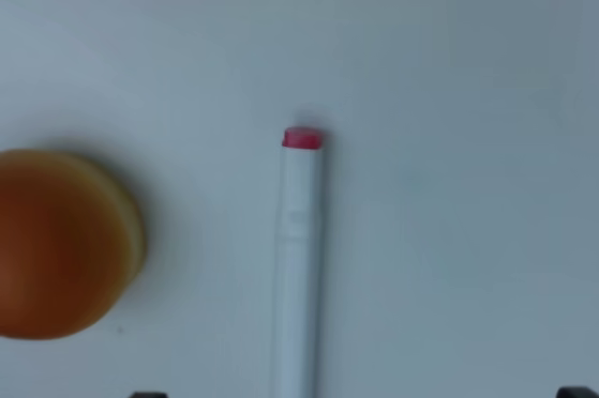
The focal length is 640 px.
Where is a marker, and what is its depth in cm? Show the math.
Position in the image: (295, 321)
Edges: (272, 314), (319, 316)
Apparent span = √((319 − 272)² + (316 − 314)²) = 47 px
Actual span ≈ 1.8 cm
Distance = focal length × actual span ÷ apparent span = 640 × 1.8 ÷ 47 = 24.5 cm
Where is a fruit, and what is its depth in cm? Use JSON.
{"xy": [60, 242], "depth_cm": 20.3}
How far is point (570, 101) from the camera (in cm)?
21.7
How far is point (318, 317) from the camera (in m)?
0.25
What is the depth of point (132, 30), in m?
0.22
